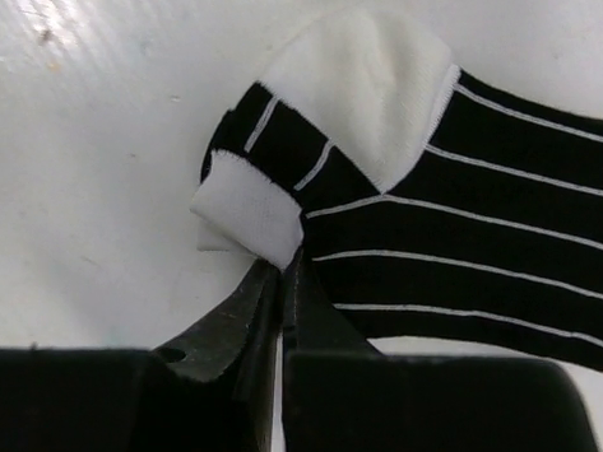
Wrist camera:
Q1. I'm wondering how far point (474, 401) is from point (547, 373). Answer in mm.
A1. about 6 mm

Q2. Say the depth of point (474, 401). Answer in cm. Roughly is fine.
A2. about 3 cm

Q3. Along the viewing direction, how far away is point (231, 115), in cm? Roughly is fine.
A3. about 13 cm

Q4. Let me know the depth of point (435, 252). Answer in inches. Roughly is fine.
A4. about 6 in

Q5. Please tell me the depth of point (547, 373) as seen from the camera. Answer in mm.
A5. about 34 mm

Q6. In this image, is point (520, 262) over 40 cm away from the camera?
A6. no

